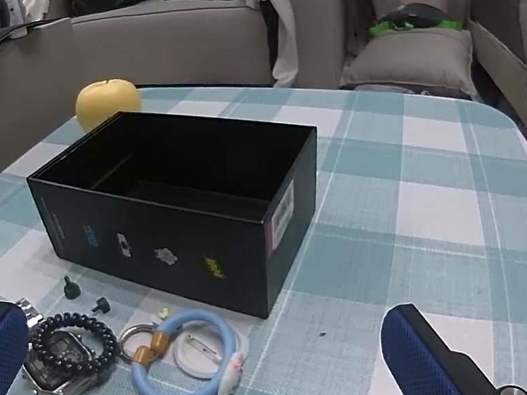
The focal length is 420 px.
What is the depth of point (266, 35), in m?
1.33
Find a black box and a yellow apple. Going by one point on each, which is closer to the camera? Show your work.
Black box: pixel (220, 229), depth ≈ 21.9 cm
Yellow apple: pixel (101, 100), depth ≈ 43.9 cm
Depths: 21.9 < 43.9
Closer to the camera: black box
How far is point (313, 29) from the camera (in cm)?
129.6
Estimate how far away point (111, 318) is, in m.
0.26
